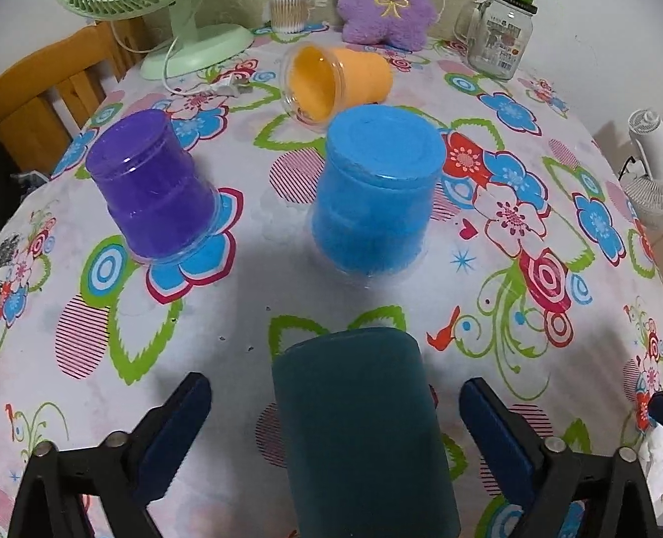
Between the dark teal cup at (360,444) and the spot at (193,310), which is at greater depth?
It would be the spot at (193,310).
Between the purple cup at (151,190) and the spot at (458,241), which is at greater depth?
It would be the spot at (458,241).
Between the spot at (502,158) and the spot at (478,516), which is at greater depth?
It would be the spot at (502,158).
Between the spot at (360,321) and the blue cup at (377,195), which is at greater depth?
It would be the spot at (360,321).
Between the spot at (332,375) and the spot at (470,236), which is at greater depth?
It would be the spot at (470,236).
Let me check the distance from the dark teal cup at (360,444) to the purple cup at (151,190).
That's roughly 15.3 cm.
